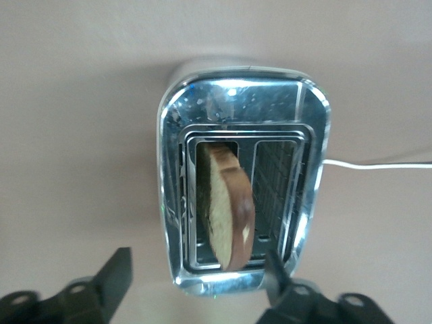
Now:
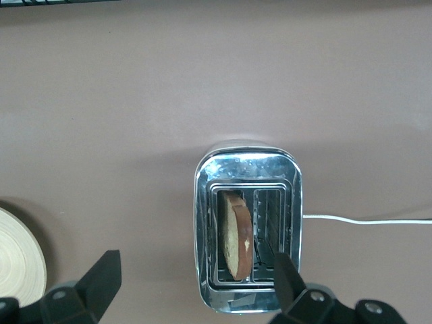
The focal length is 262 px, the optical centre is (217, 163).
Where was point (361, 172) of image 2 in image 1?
[373, 106]
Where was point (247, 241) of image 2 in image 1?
[246, 228]
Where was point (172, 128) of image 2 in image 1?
[117, 32]
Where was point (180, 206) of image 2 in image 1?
[138, 150]
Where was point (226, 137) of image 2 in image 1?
[202, 50]
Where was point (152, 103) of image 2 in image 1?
out of view
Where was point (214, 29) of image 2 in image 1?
out of view
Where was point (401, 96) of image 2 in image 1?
out of view
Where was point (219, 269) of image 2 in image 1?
[196, 247]
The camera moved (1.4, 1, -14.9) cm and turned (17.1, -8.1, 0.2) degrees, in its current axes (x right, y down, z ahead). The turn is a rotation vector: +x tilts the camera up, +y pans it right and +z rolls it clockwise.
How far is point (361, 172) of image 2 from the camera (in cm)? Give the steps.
Same point in image 1: (373, 106)
Lens distortion: small
Corrected for the turn = (373, 106) rotated by (-17.1, 8.1, -0.2) degrees = (424, 183)
Parallax in x = 424 - 361 = 63 px
Pixels from centre = 424 - 217 = 207 px
Depth = (focal length * move right - pixels from centre * move ahead) / parallax = (262 * 1.4 - 207 * (-14.9)) / 63 = (366.8 - (-3084.3)) / 63 = 3451.1 / 63 = 54.8 cm
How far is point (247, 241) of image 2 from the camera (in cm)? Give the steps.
Same point in image 1: (246, 228)
Lens distortion: small
Corrected for the turn = (246, 228) rotated by (-17.1, 8.1, -0.2) degrees = (292, 324)
Parallax in y = 324 - 241 = 83 px
Pixels from centre = 324 - 163 = 161 px
Depth = (focal length * move down - pixels from centre * move ahead) / parallax = (262 * 1 - 161 * (-14.9)) / 83 = (262 - (-2398.9)) / 83 = 2660.9 / 83 = 32.1 cm
